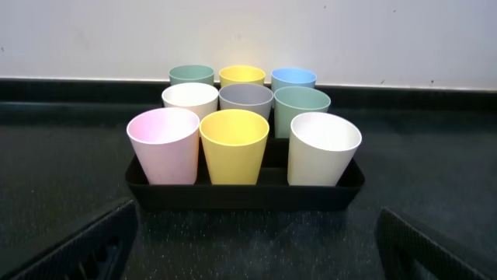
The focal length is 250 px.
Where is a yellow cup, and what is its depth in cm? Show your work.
Position in the image: (234, 128)
Opposite edges: (234, 109), (234, 183)
Span in pixels = 183 − 109 = 74 px
Real span ≈ 8.6 cm
Distance = focal length × real span ÷ span in pixels = 250 × 8.6 ÷ 74 = 29.1 cm
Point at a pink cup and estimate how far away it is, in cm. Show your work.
Position in the image: (163, 128)
Opposite edges: (163, 108), (163, 183)
Span in pixels = 183 − 108 = 75 px
Real span ≈ 8.5 cm
Distance = focal length × real span ÷ span in pixels = 250 × 8.5 ÷ 75 = 28.3 cm
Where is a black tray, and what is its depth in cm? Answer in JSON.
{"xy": [272, 194], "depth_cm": 26.8}
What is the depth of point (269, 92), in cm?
36.1
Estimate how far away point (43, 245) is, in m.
0.066
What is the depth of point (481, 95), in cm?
49.9
